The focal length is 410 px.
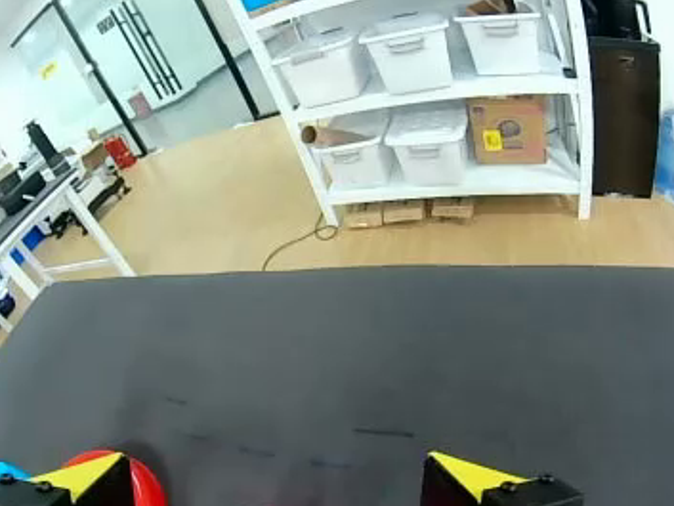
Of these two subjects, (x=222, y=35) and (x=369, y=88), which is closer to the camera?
(x=369, y=88)

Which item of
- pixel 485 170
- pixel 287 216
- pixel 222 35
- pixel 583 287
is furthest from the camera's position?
pixel 222 35

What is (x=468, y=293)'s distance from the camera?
0.362 m

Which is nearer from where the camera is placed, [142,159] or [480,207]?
[480,207]

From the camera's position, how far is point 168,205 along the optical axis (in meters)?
2.687

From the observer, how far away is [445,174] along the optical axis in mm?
1484

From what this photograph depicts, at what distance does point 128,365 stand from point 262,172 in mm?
2189

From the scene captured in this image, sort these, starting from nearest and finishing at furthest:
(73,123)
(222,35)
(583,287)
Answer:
(583,287) < (222,35) < (73,123)

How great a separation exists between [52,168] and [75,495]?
2.570 meters

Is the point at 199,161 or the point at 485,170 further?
the point at 199,161

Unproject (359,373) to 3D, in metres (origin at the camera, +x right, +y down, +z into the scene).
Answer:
(0.020, 0.101, 0.330)

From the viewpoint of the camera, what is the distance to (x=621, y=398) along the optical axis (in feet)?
0.776

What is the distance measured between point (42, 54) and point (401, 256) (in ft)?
15.473

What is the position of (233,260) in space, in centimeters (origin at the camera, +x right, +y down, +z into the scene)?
(-47.8, 3.0, 184.6)

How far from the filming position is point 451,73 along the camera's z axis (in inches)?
47.10

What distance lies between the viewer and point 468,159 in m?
1.595

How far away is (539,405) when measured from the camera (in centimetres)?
25.8

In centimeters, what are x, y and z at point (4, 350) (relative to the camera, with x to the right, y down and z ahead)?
(-63.8, 16.2, 56.8)

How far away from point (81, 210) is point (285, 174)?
1205 mm

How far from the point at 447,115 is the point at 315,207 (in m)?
0.786

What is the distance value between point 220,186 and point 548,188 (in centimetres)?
197.7

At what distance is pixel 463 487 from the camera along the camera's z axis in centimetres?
7.9

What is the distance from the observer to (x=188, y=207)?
99.30 inches
